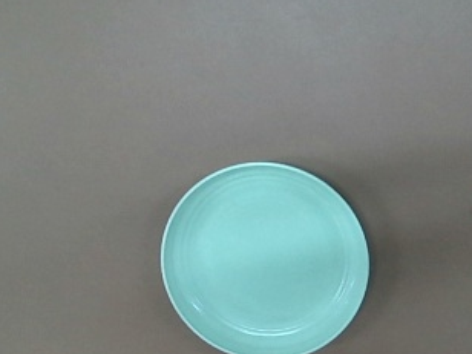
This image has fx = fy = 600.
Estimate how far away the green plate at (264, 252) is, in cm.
57.4
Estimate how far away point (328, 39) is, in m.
0.533
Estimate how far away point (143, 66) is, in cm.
55.6
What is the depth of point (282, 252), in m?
0.576
